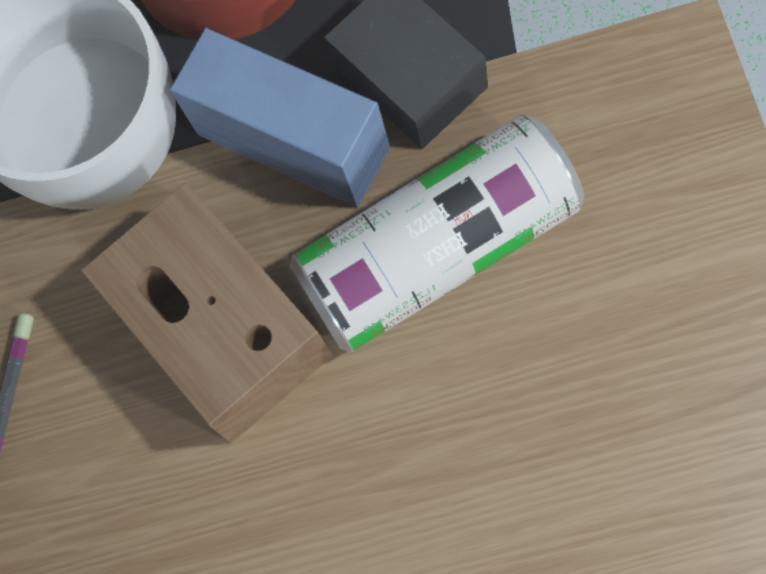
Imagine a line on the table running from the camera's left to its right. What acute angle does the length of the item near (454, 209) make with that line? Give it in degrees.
31°
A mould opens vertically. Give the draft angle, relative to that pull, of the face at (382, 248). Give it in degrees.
88°
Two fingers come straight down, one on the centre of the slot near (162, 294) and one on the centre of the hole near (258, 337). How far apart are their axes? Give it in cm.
5.0 cm
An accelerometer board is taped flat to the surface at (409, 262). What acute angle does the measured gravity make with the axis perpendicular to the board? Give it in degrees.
28°
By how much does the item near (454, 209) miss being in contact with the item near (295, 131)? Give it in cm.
1.3 cm
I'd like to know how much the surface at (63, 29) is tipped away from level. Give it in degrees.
81°
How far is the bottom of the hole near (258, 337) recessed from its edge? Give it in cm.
2.0 cm
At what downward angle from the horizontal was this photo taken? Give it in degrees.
74°
